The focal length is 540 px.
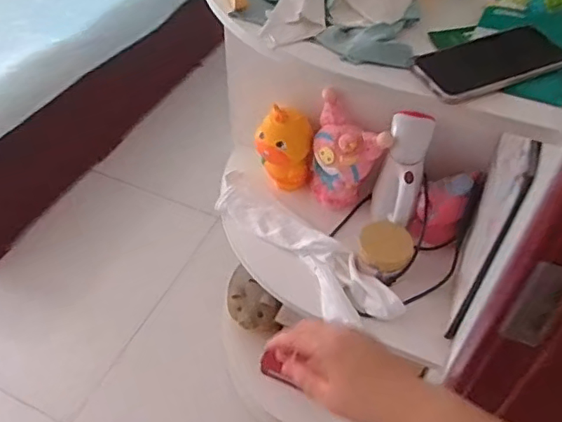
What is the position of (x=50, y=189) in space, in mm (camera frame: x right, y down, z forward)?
(-766, -73, 1784)

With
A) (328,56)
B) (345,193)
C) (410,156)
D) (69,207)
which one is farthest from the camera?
(69,207)

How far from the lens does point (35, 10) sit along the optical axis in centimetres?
174.6

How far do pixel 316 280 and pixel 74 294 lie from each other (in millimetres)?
1060

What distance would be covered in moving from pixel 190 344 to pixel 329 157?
892 millimetres

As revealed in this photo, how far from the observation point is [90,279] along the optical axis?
5.763 feet

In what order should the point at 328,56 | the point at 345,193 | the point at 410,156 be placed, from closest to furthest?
1. the point at 328,56
2. the point at 410,156
3. the point at 345,193

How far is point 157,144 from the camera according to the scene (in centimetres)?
185.2

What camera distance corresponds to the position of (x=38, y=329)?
1.656m

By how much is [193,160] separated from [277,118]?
84.3 centimetres

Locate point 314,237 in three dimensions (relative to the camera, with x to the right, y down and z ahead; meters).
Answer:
(0.064, 0.048, 1.019)

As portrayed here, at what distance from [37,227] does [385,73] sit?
5.018ft

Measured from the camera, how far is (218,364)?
162.9 centimetres

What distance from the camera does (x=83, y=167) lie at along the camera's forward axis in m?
1.848

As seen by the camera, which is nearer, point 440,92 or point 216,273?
point 440,92

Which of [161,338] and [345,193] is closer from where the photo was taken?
[345,193]

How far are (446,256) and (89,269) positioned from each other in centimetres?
121.4

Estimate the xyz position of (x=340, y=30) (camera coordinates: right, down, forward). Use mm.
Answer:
(68, -206, 609)

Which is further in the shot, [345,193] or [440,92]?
[345,193]

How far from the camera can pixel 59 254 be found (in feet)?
5.786

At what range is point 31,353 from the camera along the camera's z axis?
5.266ft

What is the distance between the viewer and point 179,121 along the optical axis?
1.842 m

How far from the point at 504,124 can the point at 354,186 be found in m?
0.488
